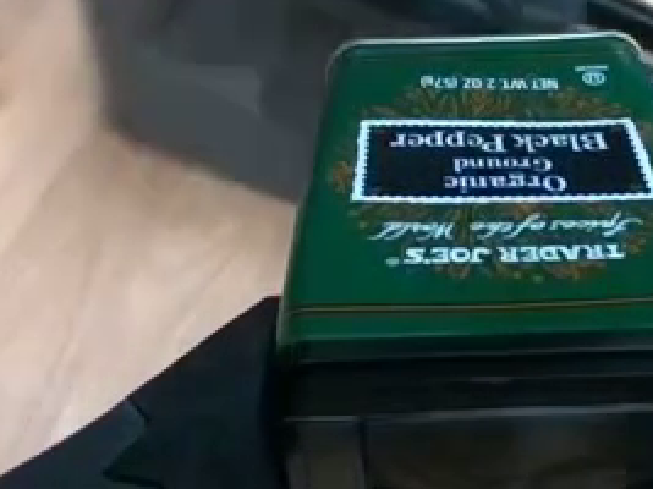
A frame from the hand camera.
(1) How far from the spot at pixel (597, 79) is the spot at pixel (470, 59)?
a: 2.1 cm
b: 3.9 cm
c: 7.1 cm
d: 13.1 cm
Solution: a
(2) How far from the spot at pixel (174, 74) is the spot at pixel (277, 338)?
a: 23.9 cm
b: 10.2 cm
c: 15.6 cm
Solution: a
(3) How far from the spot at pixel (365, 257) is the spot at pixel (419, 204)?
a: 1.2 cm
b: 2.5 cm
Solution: a
